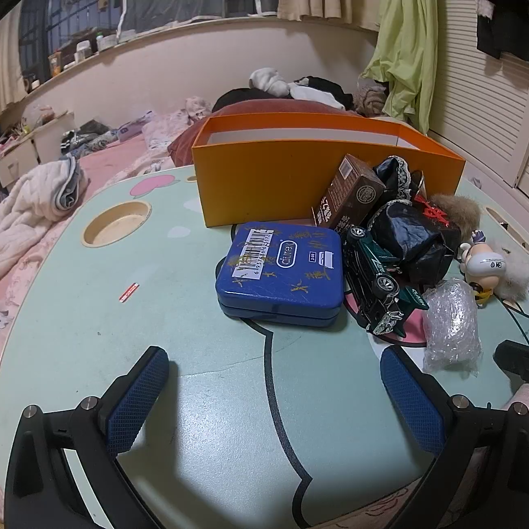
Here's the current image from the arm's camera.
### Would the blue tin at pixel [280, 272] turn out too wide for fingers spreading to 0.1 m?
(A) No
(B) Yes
A

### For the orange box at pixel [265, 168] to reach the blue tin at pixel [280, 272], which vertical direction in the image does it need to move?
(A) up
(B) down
B

